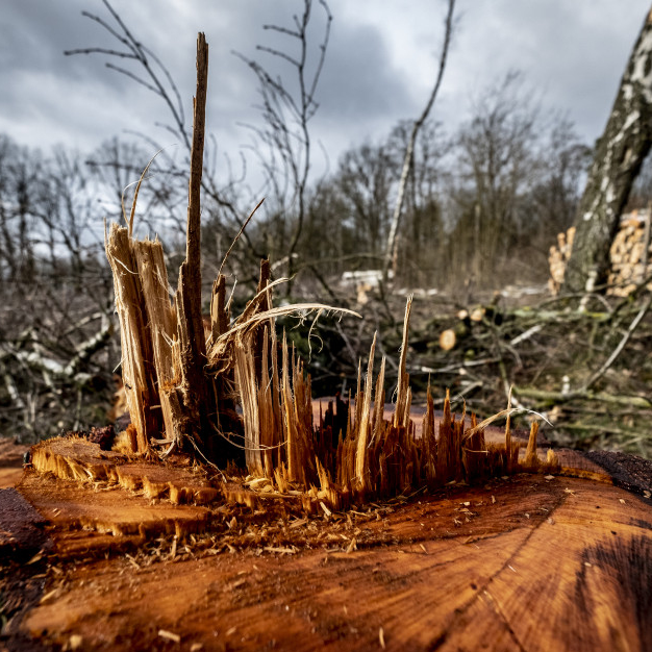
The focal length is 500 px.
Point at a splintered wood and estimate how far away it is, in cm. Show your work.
Position in the image: (285, 404)
Edges: (127, 353), (554, 469)
Span in the image = sqrt((554 - 127)**2 + (469 - 353)**2) = 442 px
True span ~ 38.9 cm
Depth = focal length * true span / span in the image = 500 * 38.9 / 442 = 44.0 cm
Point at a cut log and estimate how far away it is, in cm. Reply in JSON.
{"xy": [384, 595], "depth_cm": 29.4}
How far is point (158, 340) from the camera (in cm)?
45.8
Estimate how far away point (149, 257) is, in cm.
44.7
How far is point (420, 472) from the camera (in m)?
0.446
